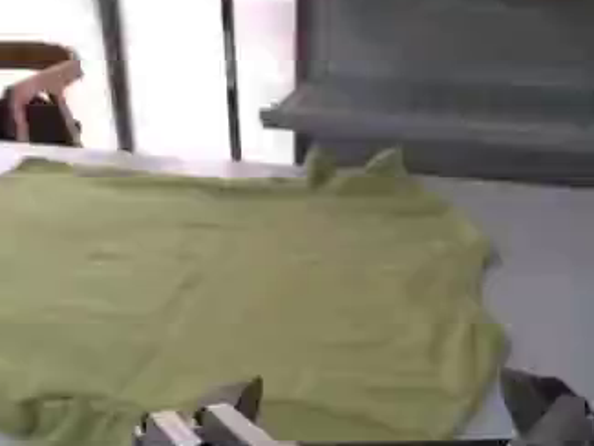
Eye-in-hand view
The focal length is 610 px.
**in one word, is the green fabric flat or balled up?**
flat

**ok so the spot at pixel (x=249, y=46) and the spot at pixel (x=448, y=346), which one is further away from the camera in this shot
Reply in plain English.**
The spot at pixel (x=249, y=46) is the farther one.

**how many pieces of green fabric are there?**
just one

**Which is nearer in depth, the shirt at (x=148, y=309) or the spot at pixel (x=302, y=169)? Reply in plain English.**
The shirt at (x=148, y=309) is closer to the camera.

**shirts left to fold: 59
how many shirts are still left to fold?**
there are 59 shirts left to fold.

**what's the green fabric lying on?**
a pale tabletop

